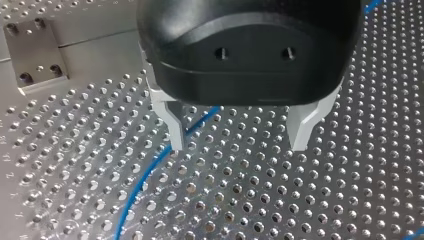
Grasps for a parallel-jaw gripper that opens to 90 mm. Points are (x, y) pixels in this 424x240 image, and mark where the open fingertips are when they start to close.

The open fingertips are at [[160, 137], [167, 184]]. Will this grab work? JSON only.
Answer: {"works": true}

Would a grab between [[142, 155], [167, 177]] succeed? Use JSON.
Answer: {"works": true}

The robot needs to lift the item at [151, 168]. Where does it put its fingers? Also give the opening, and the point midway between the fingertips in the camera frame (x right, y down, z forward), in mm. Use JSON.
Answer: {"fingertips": [[134, 170], [157, 185]], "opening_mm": 27, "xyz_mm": [-65, 45, 285]}

